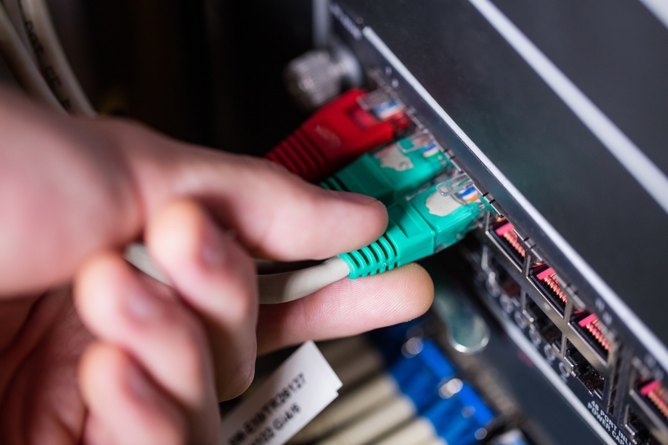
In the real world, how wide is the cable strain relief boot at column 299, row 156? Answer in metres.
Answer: 0.013 m
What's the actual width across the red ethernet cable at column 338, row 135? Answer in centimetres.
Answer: 1.5 cm
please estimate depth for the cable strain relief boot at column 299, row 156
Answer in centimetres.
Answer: 26.0 cm
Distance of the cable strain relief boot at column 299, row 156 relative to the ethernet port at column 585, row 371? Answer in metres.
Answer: 0.085 m
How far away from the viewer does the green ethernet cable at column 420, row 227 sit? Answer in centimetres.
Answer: 23.2 cm
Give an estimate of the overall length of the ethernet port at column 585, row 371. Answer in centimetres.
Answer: 1.4 cm
